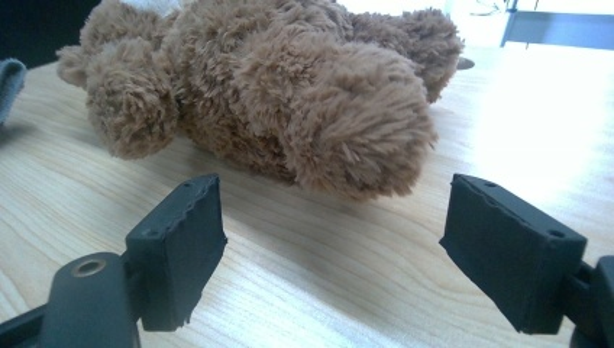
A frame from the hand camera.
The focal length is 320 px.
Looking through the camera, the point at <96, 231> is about 197 mm away.
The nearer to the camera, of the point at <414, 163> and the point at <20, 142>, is the point at <414, 163>.
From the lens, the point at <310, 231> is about 186 mm away.
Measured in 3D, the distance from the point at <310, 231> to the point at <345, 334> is 62 mm.
